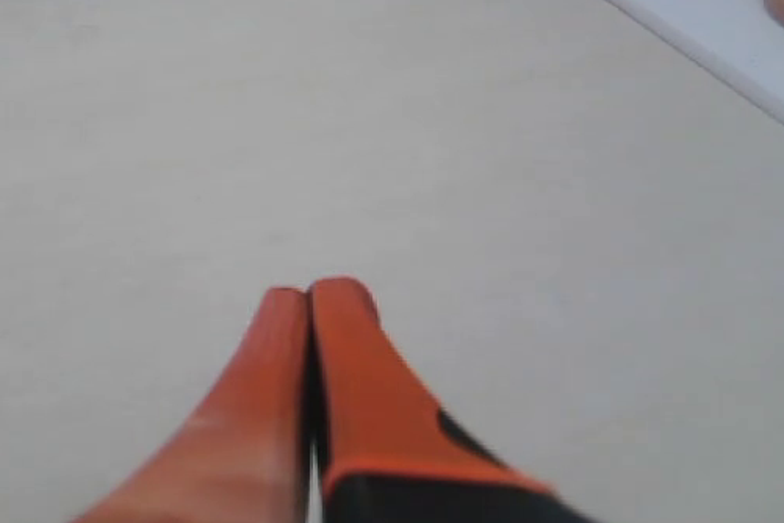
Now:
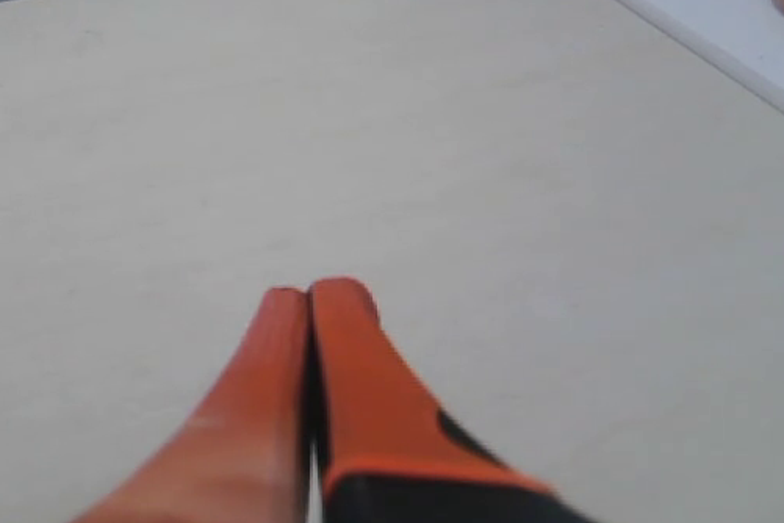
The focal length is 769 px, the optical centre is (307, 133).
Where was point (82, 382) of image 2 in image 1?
[77, 376]
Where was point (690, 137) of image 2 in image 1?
[683, 139]
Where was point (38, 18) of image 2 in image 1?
[33, 10]
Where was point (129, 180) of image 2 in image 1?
[124, 175]
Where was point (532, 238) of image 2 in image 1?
[526, 238]
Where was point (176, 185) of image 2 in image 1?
[171, 180]
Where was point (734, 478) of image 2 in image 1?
[723, 477]
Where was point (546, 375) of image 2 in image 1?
[539, 373]
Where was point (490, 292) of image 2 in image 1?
[484, 290]
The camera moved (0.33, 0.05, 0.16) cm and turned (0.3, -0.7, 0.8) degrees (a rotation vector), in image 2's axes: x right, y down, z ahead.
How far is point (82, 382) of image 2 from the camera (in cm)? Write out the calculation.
Same point in image 1: (77, 376)
Lens distortion: small
With the camera's turn undone = (77, 376) rotated by (-0.3, 0.7, -0.8) degrees = (90, 383)
Disparity in x = 90 - 82 = 8 px, too small to triangulate
Depth by eye ≈ 31.9 cm
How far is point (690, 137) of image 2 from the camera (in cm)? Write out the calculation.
Same point in image 1: (683, 139)
Lens distortion: small
With the camera's turn undone = (683, 139) rotated by (-0.3, 0.7, -0.8) degrees = (695, 138)
Disparity in x = 695 - 690 = 5 px, too small to triangulate
Depth by eye ≈ 41.1 cm
